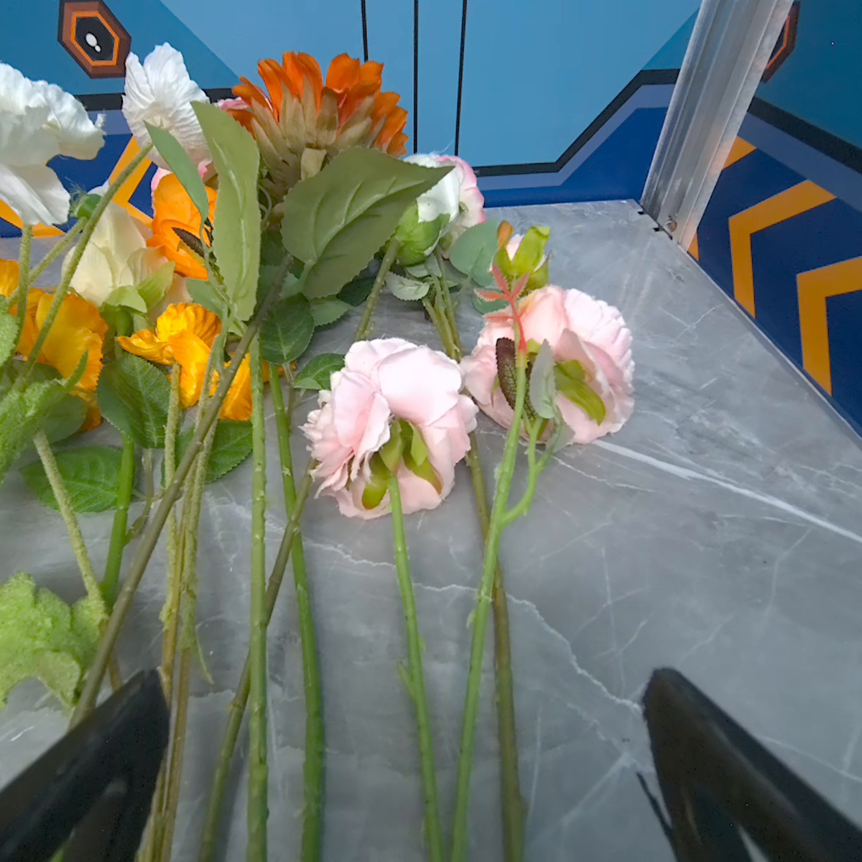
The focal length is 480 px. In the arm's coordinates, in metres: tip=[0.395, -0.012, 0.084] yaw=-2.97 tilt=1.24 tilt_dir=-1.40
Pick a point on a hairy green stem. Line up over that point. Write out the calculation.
Hairy green stem: at (414, 674)
Where the gripper would land: (402, 775)
Gap right in the picture ~ 0.004 m
Gap up in the picture ~ 0.027 m
Picture right, in the arm's axes = (cos(yaw), sin(yaw)) = (cos(-2.97), sin(-2.97)) = (-0.985, -0.171)
Picture up, in the arm's axes = (-sin(yaw), cos(yaw)) = (0.171, -0.985)
Move = gap right * picture right + gap up * picture up = 0.004 * (-0.985, -0.171) + 0.027 * (0.171, -0.985) = (0.001, -0.027) m
Target = tip + move = (0.395, -0.012) + (0.001, -0.027) = (0.396, -0.039) m
Distance to move = sqrt(0.001**2 + (-0.027)**2) = 0.027 m
Lined up before the move (within 0.02 m)? 0.027 >= 0.02, so no
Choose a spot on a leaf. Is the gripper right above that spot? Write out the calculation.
Leaf: at (342, 210)
Where the gripper would land: (402, 775)
Gap right in the picture ~ -0.025 m
Gap up in the picture ~ 0.180 m
Picture right, in the arm's axes = (cos(yaw), sin(yaw)) = (cos(-2.97), sin(-2.97)) = (-0.985, -0.171)
Picture up, in the arm's axes = (-sin(yaw), cos(yaw)) = (0.171, -0.985)
Move = gap right * picture right + gap up * picture up = -0.025 * (-0.985, -0.171) + 0.180 * (0.171, -0.985) = (0.055, -0.173) m
Target = tip + move = (0.395, -0.012) + (0.055, -0.173) = (0.450, -0.185) m
Distance to move = sqrt(0.055**2 + (-0.173)**2) = 0.182 m
Lined up (within 0.02 m)? 0.182 >= 0.02, so no
